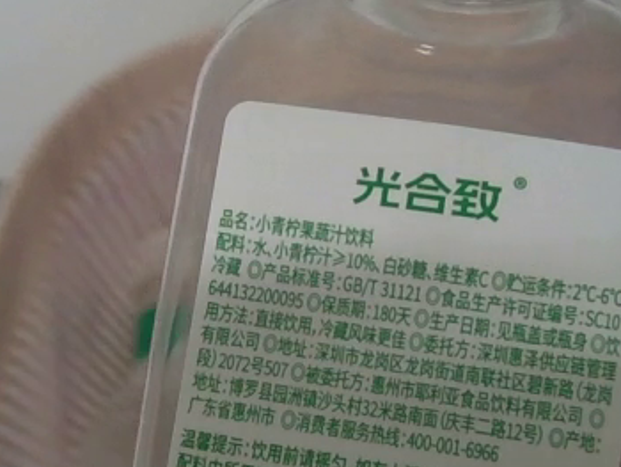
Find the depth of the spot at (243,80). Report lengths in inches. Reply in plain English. The estimated depth of the spot at (243,80) from the camera is 3.3 inches.
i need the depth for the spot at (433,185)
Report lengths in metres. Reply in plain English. The distance between the lens and the spot at (433,185) is 0.080 metres.
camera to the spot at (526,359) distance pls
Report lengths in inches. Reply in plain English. From the lens, the spot at (526,359) is about 3.0 inches away.
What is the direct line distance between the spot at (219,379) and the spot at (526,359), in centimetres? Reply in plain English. A straight line from the spot at (219,379) to the spot at (526,359) would be 3.5 centimetres long.
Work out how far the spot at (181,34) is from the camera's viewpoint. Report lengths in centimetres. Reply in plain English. The spot at (181,34) has a depth from the camera of 45.3 centimetres.
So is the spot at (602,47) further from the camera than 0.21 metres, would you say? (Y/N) N
